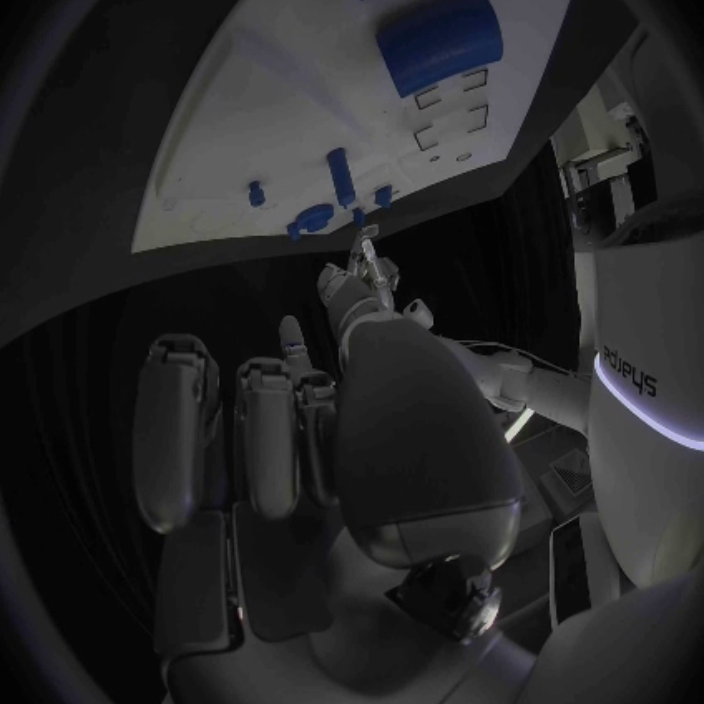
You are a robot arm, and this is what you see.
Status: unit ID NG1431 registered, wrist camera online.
How far apart are the task board at (x=236, y=132) and the spot at pixel (x=185, y=138) in real space, point to point? Use mm.
Answer: About 30 millimeters, straight-line.
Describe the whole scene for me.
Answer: A robot hand fills the foreground, with a second hand reaching near the edge of a white panel that holds several blue parts. A pale robot body with a glowing strip is on the right. The area around them is dark, with curtains in the background.
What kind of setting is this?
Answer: It's a dim indoor robot work area with dark curtains behind it.
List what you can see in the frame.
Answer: A white panel with blue parts, a robot hand with jointed fingers, another robot hand and arm, a light-coloured robot body with a lit strip, and dark curtains.
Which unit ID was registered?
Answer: NG1431
